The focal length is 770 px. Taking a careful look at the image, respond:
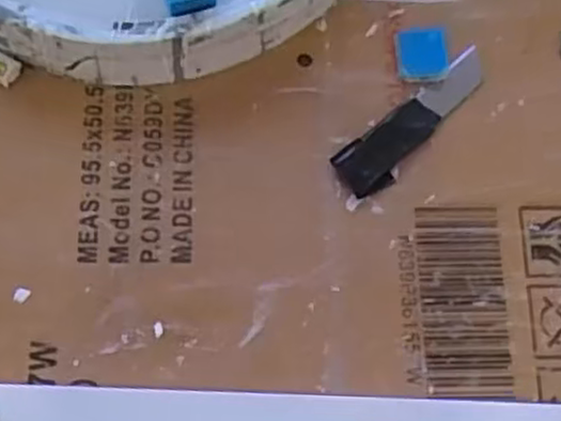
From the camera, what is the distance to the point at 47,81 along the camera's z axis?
387mm

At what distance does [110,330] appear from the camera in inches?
14.55

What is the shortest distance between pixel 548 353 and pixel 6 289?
0.263 m

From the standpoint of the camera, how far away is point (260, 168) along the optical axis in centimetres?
38.8

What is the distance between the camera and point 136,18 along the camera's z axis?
373 mm

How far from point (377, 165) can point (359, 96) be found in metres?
0.038

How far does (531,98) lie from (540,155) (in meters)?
0.030

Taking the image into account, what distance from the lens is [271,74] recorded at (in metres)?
0.399

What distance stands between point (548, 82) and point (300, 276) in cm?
16.5

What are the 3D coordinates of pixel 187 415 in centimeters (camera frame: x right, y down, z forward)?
(-4.3, 9.4, 35.9)

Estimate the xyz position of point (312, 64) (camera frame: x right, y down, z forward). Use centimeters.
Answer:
(1.7, -7.6, 40.2)

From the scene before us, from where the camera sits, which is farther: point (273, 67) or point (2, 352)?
point (273, 67)

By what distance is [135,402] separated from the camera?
35.6 centimetres

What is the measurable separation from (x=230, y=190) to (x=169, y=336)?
7.7 cm

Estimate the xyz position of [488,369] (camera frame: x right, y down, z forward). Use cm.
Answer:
(9.9, 7.5, 37.6)

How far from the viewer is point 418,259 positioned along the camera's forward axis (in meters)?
0.385

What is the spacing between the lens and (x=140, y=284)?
0.374 metres

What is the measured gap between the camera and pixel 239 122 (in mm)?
392

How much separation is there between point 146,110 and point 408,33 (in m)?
0.141
